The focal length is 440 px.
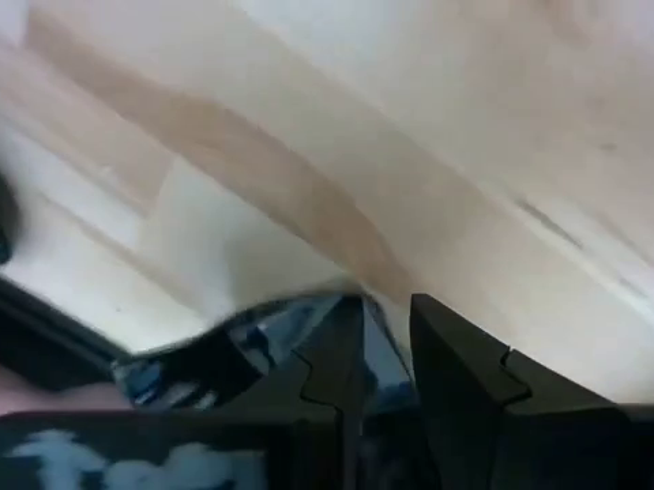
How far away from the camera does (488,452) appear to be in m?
0.064

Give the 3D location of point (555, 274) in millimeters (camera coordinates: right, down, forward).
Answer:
(61, 8, 115)

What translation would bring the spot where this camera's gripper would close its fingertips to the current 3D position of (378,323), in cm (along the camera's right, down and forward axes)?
(-0.1, 0.6, 3.1)

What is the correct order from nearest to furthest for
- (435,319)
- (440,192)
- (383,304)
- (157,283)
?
(435,319) < (440,192) < (383,304) < (157,283)

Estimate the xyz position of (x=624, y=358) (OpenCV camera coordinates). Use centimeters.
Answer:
(8.7, 3.3, 12.3)

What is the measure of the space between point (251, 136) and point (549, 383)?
8.9 cm

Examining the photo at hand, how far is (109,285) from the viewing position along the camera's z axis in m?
0.164

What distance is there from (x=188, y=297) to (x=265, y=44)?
9.0cm

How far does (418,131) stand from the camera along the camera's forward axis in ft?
0.342

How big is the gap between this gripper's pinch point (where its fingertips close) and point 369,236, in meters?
0.026

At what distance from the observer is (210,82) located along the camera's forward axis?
11.1 cm

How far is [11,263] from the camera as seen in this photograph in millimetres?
171

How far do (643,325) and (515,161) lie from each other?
0.062m

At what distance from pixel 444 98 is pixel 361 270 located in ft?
0.178

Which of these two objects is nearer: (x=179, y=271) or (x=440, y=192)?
(x=440, y=192)

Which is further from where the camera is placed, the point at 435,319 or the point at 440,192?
the point at 440,192

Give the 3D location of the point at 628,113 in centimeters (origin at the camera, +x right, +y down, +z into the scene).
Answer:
(6.5, -2.8, 9.0)

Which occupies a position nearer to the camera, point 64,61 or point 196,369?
point 64,61

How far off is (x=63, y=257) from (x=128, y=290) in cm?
2.5

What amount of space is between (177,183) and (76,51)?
0.133 feet

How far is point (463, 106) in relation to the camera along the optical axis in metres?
0.098

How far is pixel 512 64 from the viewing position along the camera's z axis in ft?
0.299

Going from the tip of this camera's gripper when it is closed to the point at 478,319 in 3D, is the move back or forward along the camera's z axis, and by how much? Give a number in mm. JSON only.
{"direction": "forward", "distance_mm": 21}

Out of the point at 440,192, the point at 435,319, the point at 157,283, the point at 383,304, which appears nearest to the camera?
the point at 435,319

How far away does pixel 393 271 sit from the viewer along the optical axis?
0.421 feet

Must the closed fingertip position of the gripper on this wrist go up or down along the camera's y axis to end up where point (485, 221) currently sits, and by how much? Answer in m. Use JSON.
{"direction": "up", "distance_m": 0.024}

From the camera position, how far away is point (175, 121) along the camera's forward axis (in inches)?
4.72
